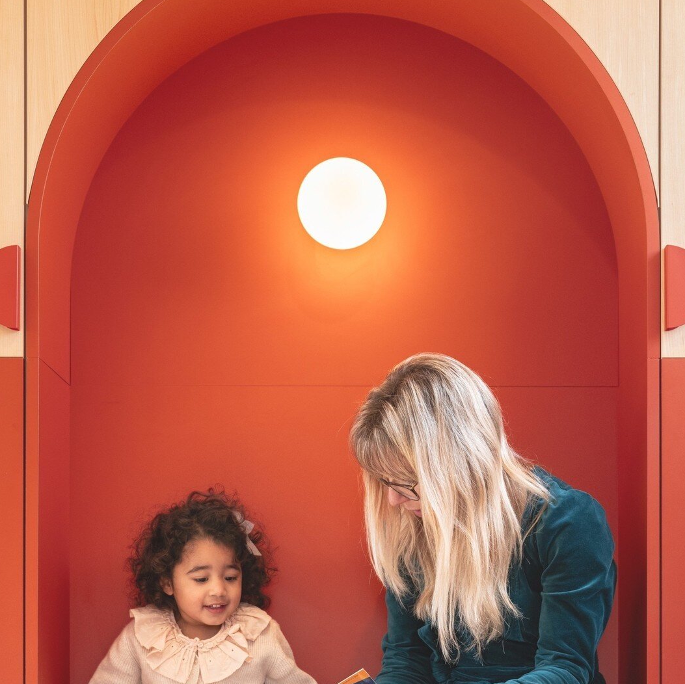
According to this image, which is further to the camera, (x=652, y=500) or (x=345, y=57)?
(x=345, y=57)

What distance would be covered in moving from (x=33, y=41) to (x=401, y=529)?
1.51 meters

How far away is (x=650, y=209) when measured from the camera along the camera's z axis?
8.90 ft

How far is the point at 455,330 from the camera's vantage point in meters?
3.20

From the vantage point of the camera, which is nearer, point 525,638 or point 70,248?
point 525,638

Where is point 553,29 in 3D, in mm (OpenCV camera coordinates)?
(530, -786, 2759)

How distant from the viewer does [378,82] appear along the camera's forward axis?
128 inches

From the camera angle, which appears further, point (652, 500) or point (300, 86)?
point (300, 86)

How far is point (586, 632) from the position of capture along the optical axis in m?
2.37

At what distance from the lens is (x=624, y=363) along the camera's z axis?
3022mm

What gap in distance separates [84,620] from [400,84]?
180 cm

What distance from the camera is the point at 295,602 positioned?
10.4ft

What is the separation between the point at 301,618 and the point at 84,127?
4.89ft

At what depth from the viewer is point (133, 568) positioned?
3089 mm

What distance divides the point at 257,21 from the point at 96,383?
1.14 m

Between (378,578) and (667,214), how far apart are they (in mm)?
1235

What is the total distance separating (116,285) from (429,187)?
0.96 metres

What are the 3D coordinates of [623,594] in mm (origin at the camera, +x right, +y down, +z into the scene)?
(749, 674, 2928)

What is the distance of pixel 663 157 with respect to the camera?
8.92 feet

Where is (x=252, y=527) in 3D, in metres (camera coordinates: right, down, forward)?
(-0.25, 0.52, 3.09)

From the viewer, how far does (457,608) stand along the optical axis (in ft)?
8.26
